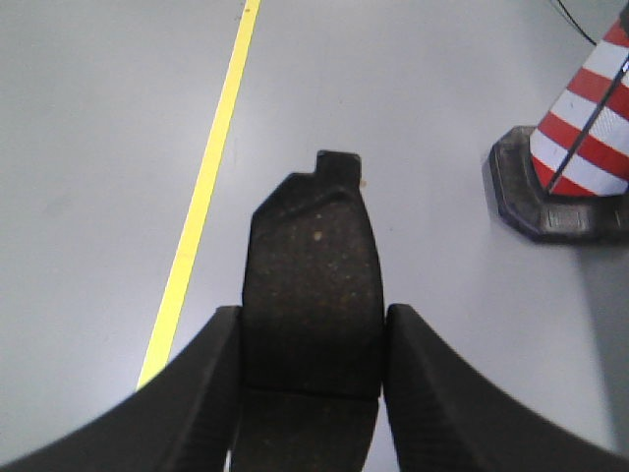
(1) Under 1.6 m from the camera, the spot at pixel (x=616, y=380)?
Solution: Yep
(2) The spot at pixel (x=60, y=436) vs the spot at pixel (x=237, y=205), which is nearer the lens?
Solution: The spot at pixel (x=60, y=436)
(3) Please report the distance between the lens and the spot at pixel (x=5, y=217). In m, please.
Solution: 1.37 m
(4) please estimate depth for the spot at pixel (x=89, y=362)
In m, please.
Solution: 1.12 m
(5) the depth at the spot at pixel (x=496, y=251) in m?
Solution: 1.25 m
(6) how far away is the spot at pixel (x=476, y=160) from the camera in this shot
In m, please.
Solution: 1.42 m
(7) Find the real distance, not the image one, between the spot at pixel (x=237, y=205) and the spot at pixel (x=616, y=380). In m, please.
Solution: 1.00 m
